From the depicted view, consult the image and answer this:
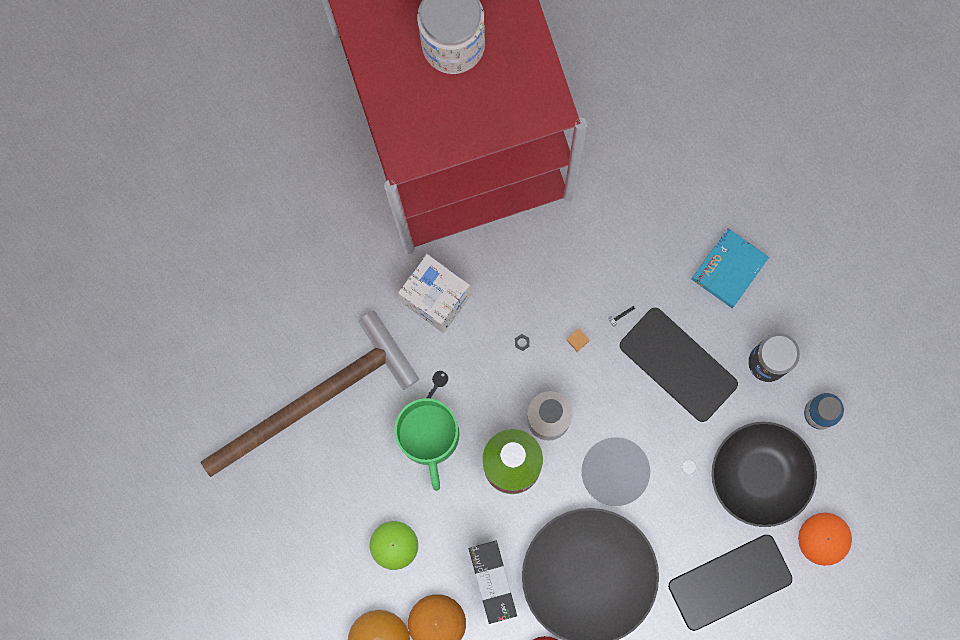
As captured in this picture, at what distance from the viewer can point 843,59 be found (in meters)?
3.230

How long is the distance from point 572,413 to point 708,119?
461 millimetres

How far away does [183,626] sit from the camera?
316.0 centimetres

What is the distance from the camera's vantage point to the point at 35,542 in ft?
10.411

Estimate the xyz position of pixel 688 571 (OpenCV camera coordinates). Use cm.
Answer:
(27.5, 33.2, 315.4)

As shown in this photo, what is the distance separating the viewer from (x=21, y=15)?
3248 mm

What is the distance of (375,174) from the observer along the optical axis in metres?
3.220

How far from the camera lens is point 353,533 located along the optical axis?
3170 millimetres

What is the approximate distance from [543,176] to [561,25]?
0.210 metres

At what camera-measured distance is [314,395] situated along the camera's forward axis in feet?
10.382

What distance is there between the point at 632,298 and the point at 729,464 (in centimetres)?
25.6

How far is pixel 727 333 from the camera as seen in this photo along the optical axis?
3.193 meters

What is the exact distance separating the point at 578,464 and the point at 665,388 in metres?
0.154

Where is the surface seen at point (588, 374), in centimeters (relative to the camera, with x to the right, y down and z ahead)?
(14.5, 7.3, 318.9)
